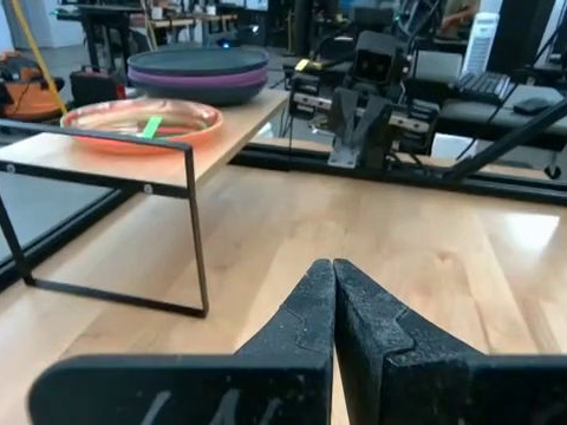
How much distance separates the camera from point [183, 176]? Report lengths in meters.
0.316 meters
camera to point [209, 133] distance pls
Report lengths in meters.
0.376 meters
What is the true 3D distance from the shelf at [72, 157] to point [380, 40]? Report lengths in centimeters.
34.6 centimeters
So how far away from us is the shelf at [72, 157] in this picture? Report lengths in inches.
13.3 inches
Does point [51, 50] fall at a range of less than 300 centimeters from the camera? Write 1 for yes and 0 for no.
0
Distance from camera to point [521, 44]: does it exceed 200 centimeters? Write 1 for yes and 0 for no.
1
